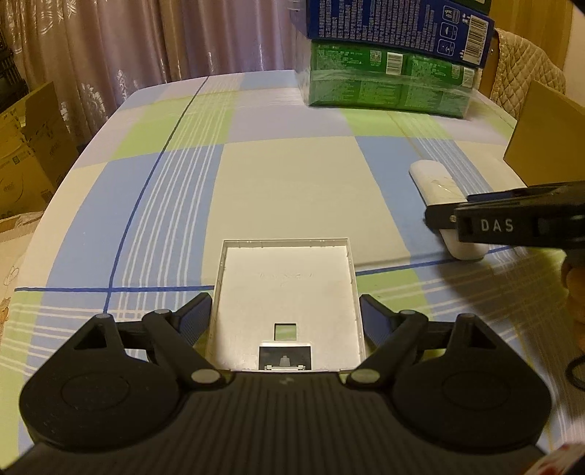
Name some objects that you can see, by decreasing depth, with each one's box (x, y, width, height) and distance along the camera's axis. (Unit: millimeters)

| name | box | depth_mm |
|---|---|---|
| green box | [295, 33, 181, 84] | 301 |
| blue box | [290, 0, 204, 68] | 241 |

